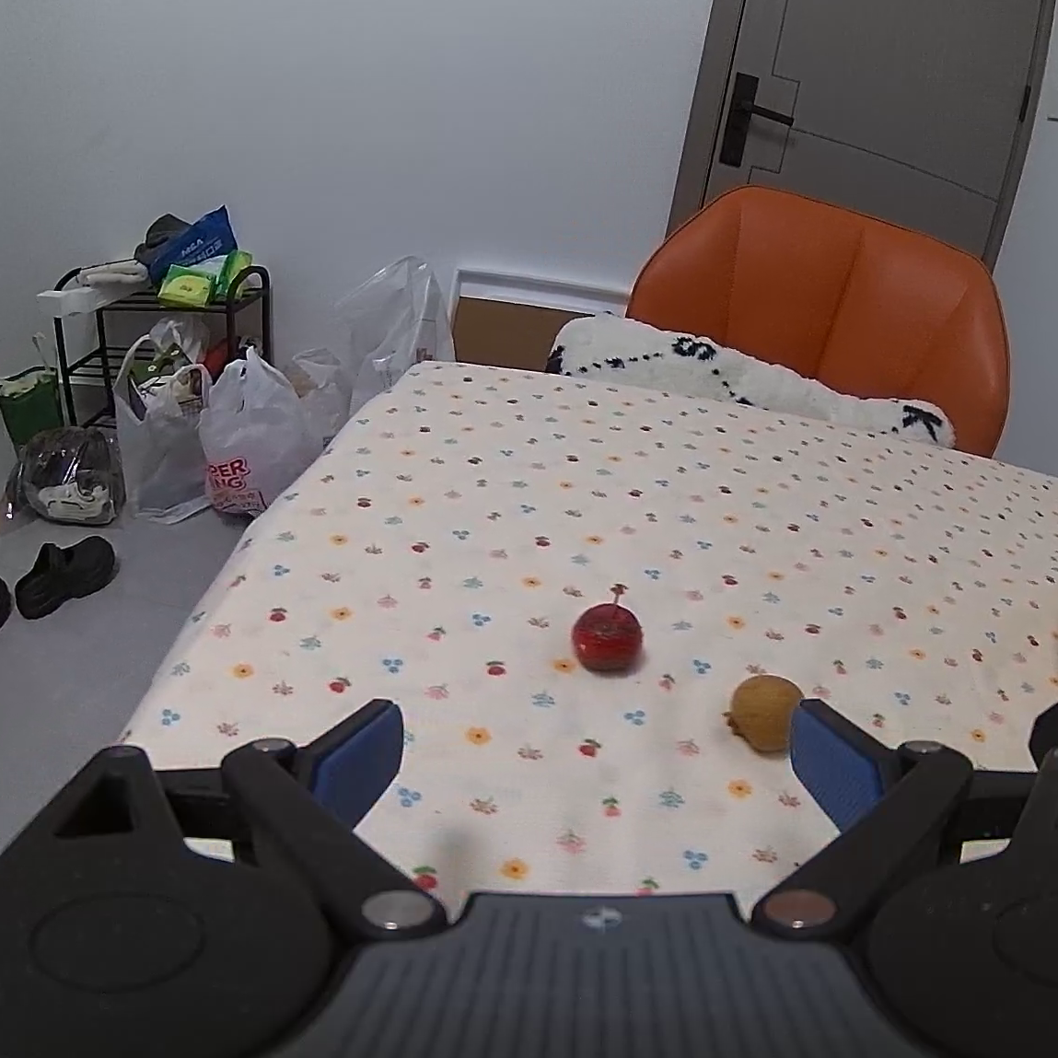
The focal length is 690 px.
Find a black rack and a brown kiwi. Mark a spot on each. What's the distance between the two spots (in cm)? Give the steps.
Black rack: pixel (104, 347), depth: about 157.8 cm
Brown kiwi: pixel (764, 711), depth: about 23.1 cm
Offset in the image plane: about 166.7 cm
Depth offset = 157.8 - 23.1 = 134.7 cm
Total distance = sqrt(offset in the image plane^2 + depth offset^2) = sqrt(166.7^2 + 134.7^2) = 214.3 cm
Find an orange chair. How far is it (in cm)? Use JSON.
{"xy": [829, 319], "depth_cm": 80.7}
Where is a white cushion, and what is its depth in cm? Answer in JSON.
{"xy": [745, 377], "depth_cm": 74.7}
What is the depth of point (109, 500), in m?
1.313
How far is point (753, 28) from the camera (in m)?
1.230
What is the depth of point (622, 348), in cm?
76.2
